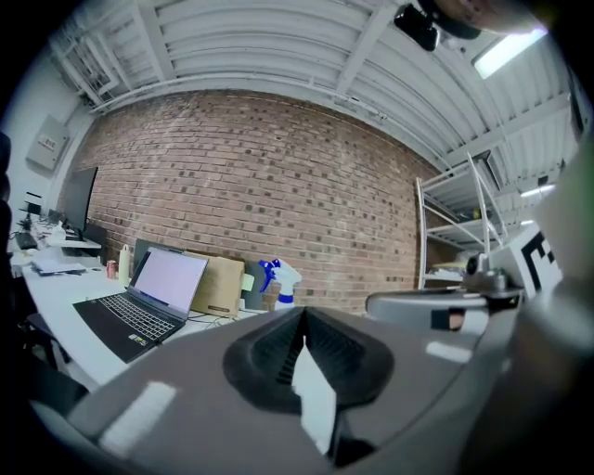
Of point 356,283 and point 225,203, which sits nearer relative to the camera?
point 225,203

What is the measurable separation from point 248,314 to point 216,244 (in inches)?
16.58

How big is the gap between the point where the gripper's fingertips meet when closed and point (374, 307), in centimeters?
6.0

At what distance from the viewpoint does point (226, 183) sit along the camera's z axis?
776mm

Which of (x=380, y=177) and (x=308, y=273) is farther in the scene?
(x=380, y=177)

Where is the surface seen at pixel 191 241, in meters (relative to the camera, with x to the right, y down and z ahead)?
(-0.623, 0.028, 0.694)

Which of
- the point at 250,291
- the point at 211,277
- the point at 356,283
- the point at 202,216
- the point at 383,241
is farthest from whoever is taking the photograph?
the point at 383,241

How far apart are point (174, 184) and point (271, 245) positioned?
0.755m

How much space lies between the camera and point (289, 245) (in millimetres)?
825

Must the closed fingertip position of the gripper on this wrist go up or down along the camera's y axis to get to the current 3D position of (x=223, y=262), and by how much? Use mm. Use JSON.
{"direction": "down", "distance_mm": 54}

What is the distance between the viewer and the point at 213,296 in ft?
1.622

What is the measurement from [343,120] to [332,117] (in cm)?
11.8

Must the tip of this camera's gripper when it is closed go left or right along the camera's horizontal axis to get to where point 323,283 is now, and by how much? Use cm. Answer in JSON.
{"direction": "right", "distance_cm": 14.2}

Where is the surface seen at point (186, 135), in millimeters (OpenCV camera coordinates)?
(-835, -745, 727)

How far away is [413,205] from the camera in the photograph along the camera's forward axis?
1.151 meters

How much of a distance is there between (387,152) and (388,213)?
67.5 cm

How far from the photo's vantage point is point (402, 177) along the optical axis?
45.35 inches

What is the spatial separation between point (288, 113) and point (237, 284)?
4.202 ft

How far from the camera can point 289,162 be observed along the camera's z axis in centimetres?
88.2

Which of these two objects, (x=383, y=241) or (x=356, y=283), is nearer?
(x=356, y=283)

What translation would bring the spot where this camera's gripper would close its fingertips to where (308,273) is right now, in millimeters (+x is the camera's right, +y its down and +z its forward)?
(47, 168, 724)

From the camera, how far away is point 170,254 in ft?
1.506

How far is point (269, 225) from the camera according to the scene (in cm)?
81.1

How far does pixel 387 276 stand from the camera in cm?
98.4

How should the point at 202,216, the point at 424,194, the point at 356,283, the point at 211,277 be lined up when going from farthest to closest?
the point at 424,194, the point at 356,283, the point at 202,216, the point at 211,277

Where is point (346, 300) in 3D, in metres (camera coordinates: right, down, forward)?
(0.318, 0.429, 0.875)

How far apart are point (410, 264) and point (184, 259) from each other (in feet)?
5.236
